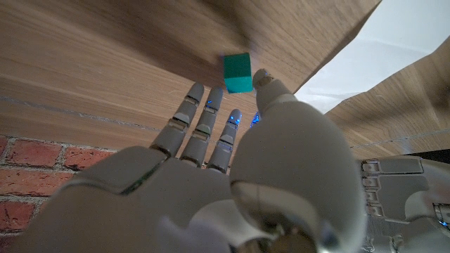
Width-wise, the small green cube comes in at 26 millimetres.
Seen from the camera, the small green cube lies at a depth of 150 millimetres.
